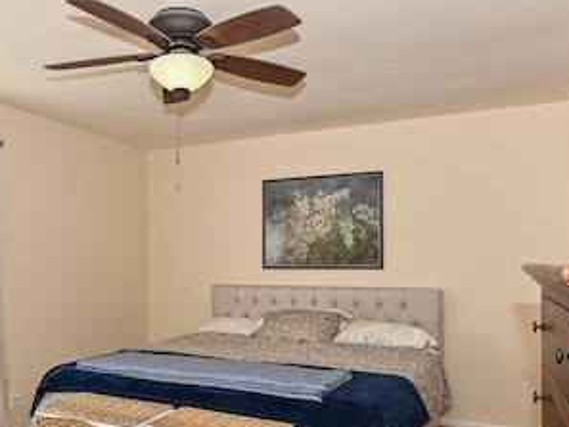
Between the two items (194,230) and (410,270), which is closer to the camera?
(410,270)

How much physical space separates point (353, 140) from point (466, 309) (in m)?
1.71

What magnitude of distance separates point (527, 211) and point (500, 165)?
409mm

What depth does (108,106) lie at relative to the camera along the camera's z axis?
3922 millimetres

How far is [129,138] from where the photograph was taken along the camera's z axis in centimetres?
496

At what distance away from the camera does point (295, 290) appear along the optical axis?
4782 mm

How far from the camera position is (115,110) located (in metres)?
4.03

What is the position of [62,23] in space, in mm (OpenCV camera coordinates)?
(-1104, -922, 2565)

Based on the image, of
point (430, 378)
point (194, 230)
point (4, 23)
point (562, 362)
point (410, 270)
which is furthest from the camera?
point (194, 230)

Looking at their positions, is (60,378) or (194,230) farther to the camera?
(194,230)

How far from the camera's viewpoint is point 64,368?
304 centimetres

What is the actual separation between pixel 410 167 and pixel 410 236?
58 centimetres

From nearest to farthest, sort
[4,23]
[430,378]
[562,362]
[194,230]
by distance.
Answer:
1. [562,362]
2. [4,23]
3. [430,378]
4. [194,230]

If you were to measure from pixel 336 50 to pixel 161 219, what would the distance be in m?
3.03

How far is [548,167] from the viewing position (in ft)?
13.8

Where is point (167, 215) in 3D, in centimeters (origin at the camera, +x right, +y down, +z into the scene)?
(-126, 4, 545)

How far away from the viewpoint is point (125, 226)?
510 cm

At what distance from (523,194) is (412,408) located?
7.37ft

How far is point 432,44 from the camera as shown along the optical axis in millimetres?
3065

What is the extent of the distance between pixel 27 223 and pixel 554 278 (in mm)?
3826

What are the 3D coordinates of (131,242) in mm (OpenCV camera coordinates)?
(-1586, 305, 5187)

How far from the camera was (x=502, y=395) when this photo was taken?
13.6 feet

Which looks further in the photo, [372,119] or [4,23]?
[372,119]
